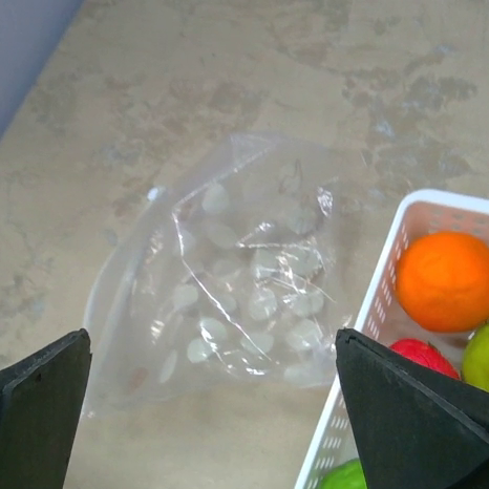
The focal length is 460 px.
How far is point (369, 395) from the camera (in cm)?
11.7
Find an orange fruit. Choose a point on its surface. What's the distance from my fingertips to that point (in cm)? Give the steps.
Where the fingertips would meet: at (212, 339), depth ≈ 14.8 cm
Orange fruit: at (449, 270), depth ≈ 31.3 cm
Forward = object depth - fingertip depth = 31.3 - 14.8 = 16.5 cm
Right of the fingertips ≈ 16.2 cm
Down from the fingertips ≈ -1.8 cm
Straight-line distance = √(forward² + right² + down²) = √(16.5² + 16.2² + (-1.8)²) = 23.2 cm
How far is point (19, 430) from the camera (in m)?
0.094
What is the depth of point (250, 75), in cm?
54.1
